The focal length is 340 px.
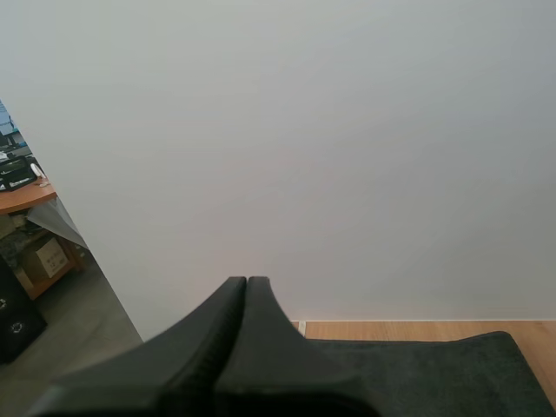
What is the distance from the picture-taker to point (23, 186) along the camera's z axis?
1971 mm

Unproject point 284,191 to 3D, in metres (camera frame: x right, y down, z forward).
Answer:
(0.001, -0.020, 0.442)

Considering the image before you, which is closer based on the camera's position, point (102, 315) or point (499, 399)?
point (499, 399)

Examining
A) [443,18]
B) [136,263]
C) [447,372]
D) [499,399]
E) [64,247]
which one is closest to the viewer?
[443,18]

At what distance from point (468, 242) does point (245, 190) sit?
0.297 meters

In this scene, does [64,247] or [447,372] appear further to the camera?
[64,247]

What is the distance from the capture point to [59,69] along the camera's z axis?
0.411m

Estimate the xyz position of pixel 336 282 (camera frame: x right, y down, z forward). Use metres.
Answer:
(0.079, 0.113, 0.502)

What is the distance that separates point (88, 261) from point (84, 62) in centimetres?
238.9

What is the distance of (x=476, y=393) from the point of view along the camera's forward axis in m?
0.392

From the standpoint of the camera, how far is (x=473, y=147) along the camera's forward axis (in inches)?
14.60

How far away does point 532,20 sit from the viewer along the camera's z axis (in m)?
0.307

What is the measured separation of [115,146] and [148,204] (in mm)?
93

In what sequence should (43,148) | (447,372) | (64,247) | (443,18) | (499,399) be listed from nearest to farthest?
(443,18)
(499,399)
(447,372)
(43,148)
(64,247)

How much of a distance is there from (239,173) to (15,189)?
6.921 feet

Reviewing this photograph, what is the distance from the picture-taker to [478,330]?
18.53 inches

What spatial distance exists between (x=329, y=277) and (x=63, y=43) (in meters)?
0.454

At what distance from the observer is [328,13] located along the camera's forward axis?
1.080 ft

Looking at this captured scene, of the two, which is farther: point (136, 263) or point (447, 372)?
point (136, 263)

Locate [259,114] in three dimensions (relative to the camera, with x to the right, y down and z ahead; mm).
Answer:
(-28, -108, 394)

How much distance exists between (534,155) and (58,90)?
57.0cm

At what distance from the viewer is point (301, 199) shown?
1.452 feet

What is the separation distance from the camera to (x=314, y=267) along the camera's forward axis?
495 mm
